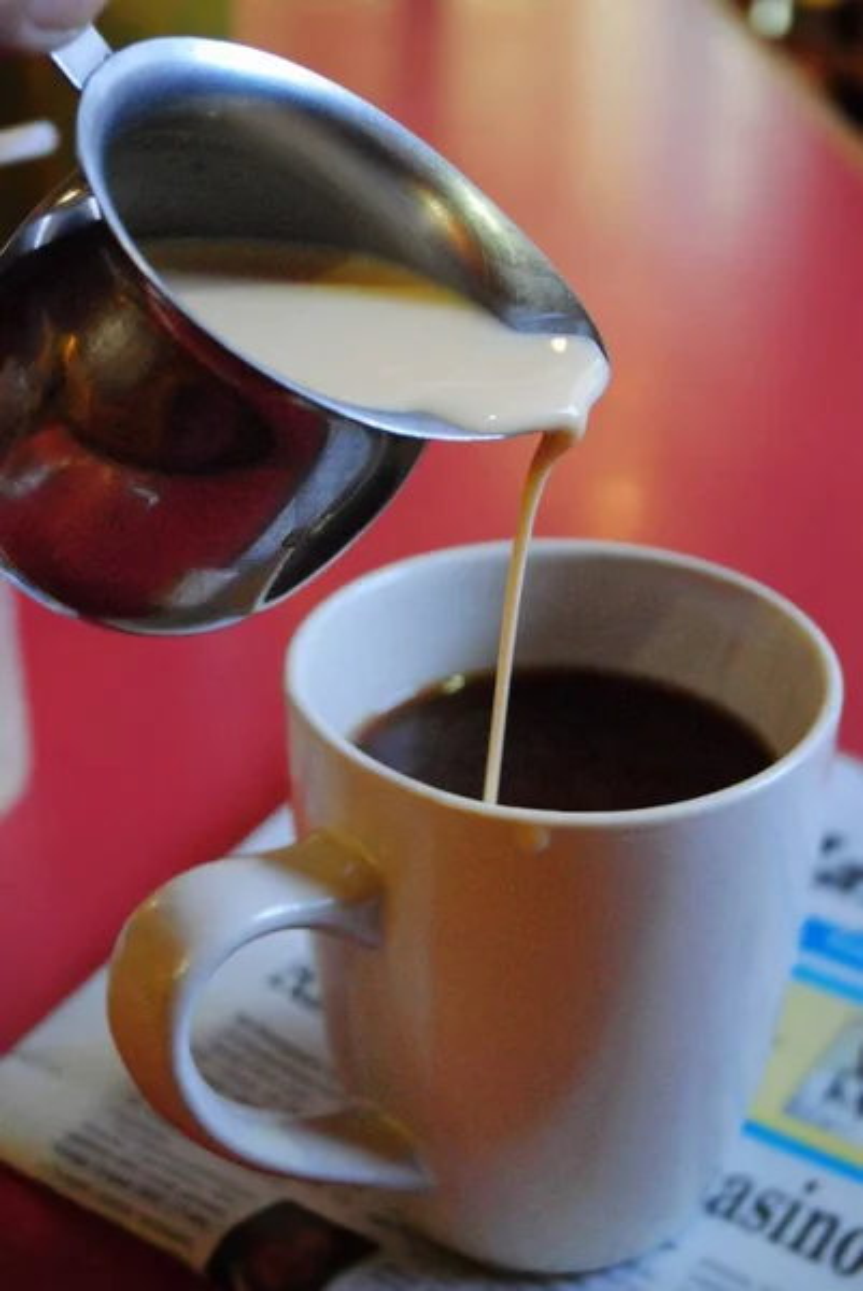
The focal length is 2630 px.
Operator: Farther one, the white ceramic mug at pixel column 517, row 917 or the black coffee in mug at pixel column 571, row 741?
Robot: Seen from the camera, of the white ceramic mug at pixel column 517, row 917 and the black coffee in mug at pixel column 571, row 741 the further one is the black coffee in mug.
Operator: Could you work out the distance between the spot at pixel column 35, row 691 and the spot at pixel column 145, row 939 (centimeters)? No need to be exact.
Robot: Taking depth into account, the spot at pixel column 35, row 691 and the spot at pixel column 145, row 939 are 16 centimeters apart.
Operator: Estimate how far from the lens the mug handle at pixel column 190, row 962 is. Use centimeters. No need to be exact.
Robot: Measured from the camera, the mug handle at pixel column 190, row 962 is 36 centimeters away.
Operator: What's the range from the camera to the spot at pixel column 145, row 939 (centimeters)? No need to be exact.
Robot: The estimated depth of the spot at pixel column 145, row 939 from the camera is 36 centimeters.
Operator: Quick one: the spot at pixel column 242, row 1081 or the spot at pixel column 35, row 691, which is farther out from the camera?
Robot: Given the spot at pixel column 35, row 691 and the spot at pixel column 242, row 1081, the farther one from the lens is the spot at pixel column 35, row 691.
